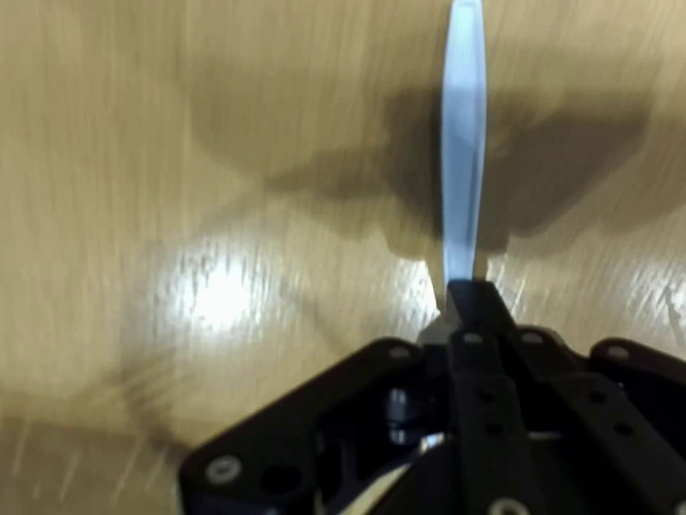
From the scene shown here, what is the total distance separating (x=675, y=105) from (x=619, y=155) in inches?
0.76

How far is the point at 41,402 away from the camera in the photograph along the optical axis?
19.8 centimetres

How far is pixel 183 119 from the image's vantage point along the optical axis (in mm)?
149

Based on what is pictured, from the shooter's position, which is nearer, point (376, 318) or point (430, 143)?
point (430, 143)

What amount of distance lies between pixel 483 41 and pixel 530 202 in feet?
0.163

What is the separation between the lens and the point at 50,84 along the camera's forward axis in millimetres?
146

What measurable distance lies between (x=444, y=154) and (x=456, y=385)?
0.240ft

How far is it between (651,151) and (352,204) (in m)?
0.089

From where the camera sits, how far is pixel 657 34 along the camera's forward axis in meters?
0.135

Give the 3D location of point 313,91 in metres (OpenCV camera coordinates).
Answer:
(-0.008, -0.045, 0.144)

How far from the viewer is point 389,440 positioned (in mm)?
123

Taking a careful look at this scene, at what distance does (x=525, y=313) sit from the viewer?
0.175 m

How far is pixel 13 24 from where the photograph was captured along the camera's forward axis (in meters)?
0.139

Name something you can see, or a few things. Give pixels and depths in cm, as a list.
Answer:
- white plastic utensil (464, 143): 14.6 cm

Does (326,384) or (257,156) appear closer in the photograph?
(326,384)

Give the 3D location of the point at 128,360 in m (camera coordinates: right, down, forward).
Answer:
(-0.075, 0.036, 0.188)

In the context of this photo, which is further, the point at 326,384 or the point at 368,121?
the point at 368,121

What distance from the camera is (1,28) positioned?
0.459 feet
